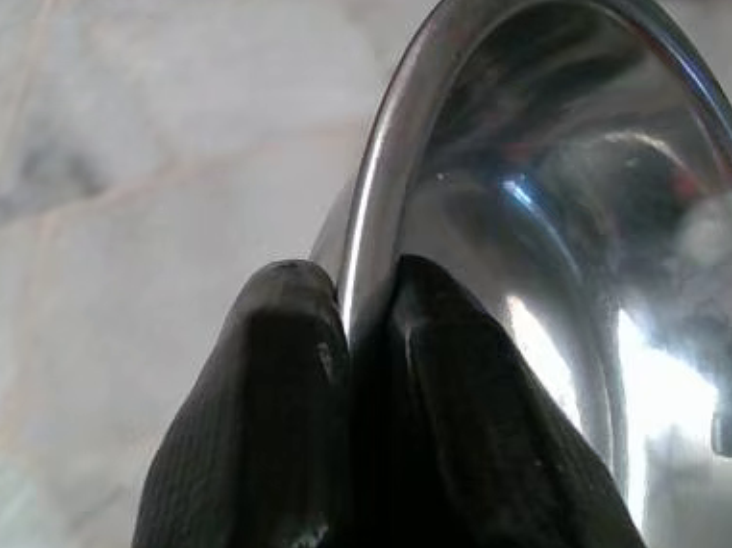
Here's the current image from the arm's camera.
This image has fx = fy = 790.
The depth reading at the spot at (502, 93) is 6.4 inches.
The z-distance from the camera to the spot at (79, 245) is 26.7 inches.
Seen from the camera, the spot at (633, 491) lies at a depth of 8.1 inches.
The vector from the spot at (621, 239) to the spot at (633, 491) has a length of 2.5 inches.
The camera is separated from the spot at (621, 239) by 8.1 inches.
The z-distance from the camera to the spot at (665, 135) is 7.6 inches.
